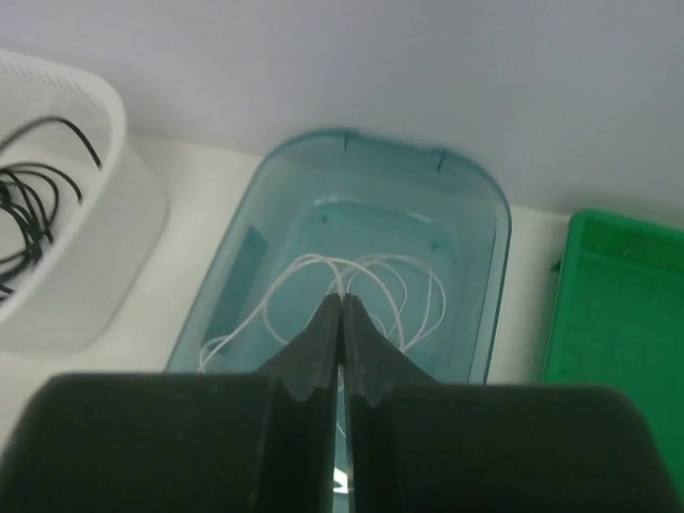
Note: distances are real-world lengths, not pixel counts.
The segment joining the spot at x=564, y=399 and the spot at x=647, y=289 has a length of 52 cm.
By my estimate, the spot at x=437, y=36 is 32 cm from the camera.
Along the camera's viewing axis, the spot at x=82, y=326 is 42 cm out.
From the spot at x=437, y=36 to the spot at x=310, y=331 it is 30 cm.
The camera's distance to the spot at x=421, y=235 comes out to 48 cm.
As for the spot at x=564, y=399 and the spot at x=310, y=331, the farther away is the spot at x=310, y=331.
